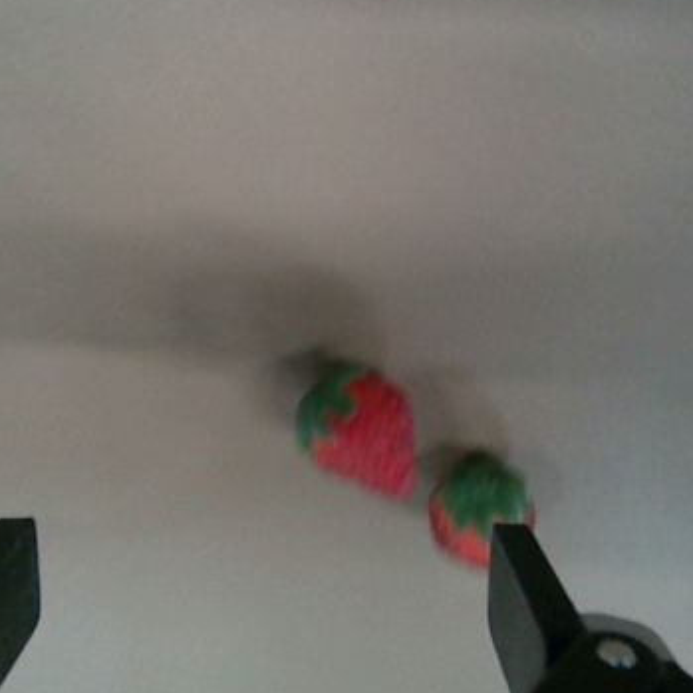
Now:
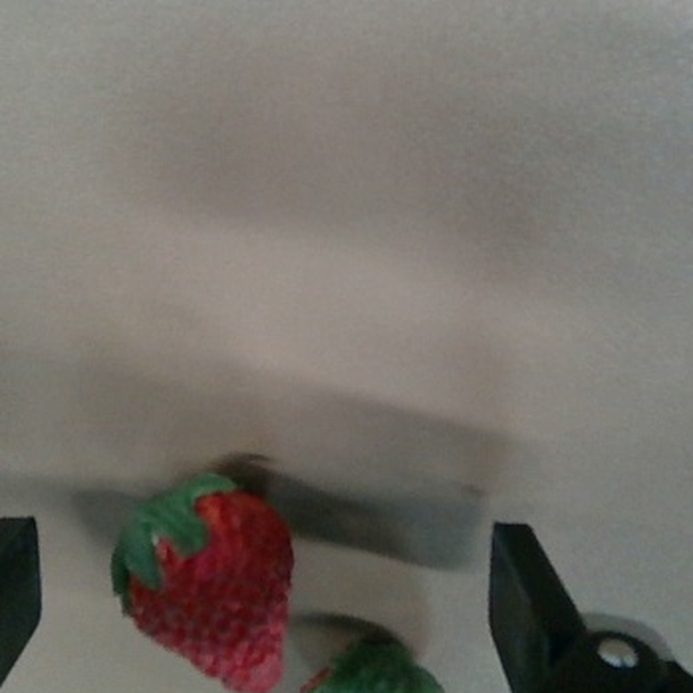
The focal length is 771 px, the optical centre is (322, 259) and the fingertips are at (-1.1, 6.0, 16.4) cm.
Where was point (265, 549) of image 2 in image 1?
[397, 408]
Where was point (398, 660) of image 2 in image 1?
[492, 464]
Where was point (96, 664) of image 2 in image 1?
[291, 500]
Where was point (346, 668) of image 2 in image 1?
[457, 475]
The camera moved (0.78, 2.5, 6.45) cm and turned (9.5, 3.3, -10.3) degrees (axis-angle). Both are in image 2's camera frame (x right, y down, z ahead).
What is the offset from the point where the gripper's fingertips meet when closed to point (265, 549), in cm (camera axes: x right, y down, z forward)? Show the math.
Same point in image 1: (397, 408)
Lens distortion: small
Without the rotation = (397, 408) rotated by (-9.5, -3.3, 10.3) degrees = (314, 553)
Shift in x = 314 - 265 = 49 px
Pixels from centre = 314 - 322 = -8 px
Depth = (focal length × move right - pixels from centre × move ahead) / shift = (771 × 0.78 - (-8) × 6.45) / 49 = (601.38 - (-51.6)) / 49 = 652.98 / 49 = 13.3 cm
Right of the camera = (x - centre x) × depth / focal length = (265 - 322) × 13.3 / 771 = -1.0 cm
Down from the camera = (y - centre y) × depth / focal length = (549 - 259) × 13.3 / 771 = 5.0 cm
Offset = (right, down, depth) - fingertips = (-1.0, 5.0, 13.3) - (-1.1, 6.0, 16.4) = (0.1, -1.0, -3.1) cm
Between the fingers? maybe
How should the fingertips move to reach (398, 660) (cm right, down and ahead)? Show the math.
Same point in image 1: (492, 464)
Lens distortion: small, but the parallax is too slight for a reliable depth
Depth by eye ≈ 15.8 cm
Right of the camera = (x - centre x) × depth / focal length = (398 - 322) × 15.8 / 771 = 1.6 cm
Down from the camera = (y - centre y) × depth / focal length = (660 - 259) × 15.8 / 771 = 8.2 cm
Offset = (right, down, depth) - fingertips = (1.6, 8.2, 15.8) - (-1.1, 6.0, 16.4) = (2.7, 2.2, -0.6) cm
Between the fingers? no
